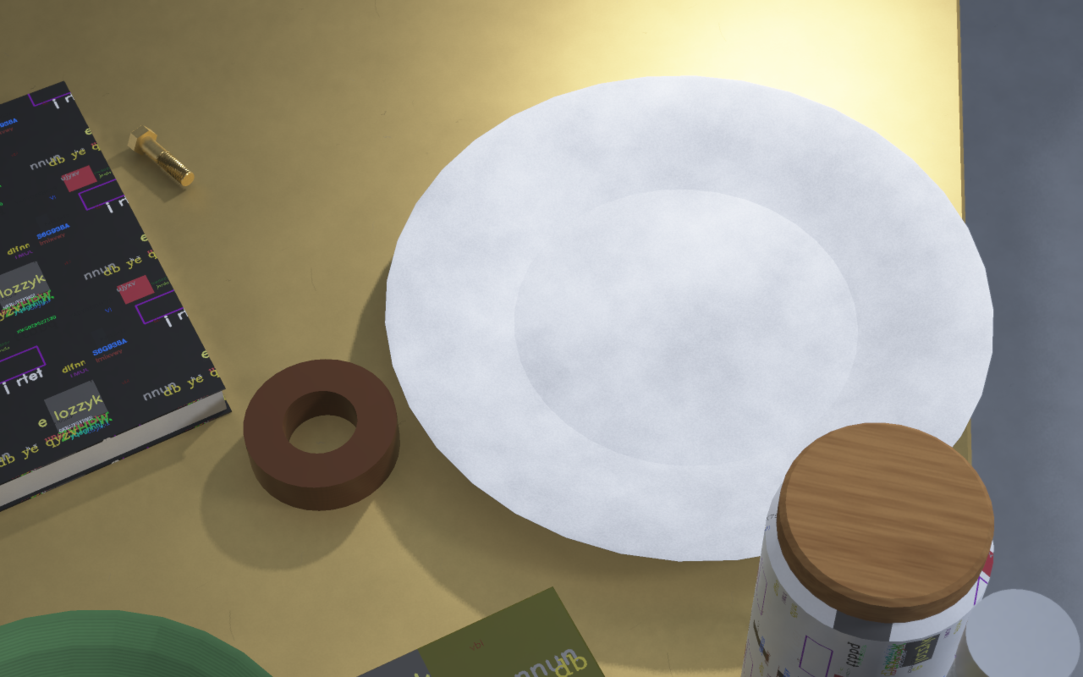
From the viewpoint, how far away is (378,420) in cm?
78.9

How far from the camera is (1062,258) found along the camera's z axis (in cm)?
185.4

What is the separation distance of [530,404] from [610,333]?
0.053m

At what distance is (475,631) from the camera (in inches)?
28.27

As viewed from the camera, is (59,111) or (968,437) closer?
(968,437)

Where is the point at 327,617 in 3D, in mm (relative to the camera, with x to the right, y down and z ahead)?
(-88, 114, 755)

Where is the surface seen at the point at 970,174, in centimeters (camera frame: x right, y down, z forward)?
(44.6, -17.0, 192.1)

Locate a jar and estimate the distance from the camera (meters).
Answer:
(870, 558), 0.593 meters

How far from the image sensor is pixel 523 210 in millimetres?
868

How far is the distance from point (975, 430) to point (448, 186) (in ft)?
3.267

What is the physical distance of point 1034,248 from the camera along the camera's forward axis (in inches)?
73.31

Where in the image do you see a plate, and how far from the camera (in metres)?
[678,307], 0.840 metres

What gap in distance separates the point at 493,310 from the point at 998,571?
3.094ft

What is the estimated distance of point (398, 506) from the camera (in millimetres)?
786

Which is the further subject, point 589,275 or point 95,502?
point 589,275

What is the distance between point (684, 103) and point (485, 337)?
162mm

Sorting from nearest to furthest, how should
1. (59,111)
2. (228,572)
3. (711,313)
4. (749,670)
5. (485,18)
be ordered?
(749,670), (228,572), (711,313), (59,111), (485,18)

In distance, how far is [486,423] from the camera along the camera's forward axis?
79.3 cm

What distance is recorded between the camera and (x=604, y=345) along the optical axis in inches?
32.61
